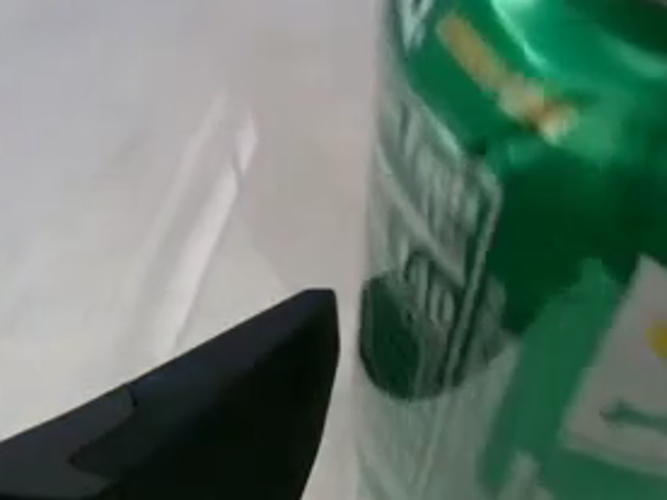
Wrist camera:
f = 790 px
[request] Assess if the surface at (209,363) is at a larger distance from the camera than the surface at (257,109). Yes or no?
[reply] no
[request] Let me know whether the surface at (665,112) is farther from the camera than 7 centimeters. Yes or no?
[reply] no
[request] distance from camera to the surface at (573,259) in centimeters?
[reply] approximately 6.3 centimeters
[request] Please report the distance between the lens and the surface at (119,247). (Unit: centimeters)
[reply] approximately 20.2 centimeters
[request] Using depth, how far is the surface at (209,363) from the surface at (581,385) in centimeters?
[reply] approximately 3.8 centimeters
